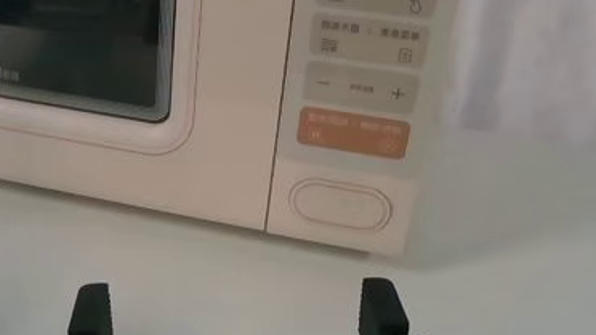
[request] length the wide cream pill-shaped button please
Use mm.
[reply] 57
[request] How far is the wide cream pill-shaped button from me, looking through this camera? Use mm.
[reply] 358
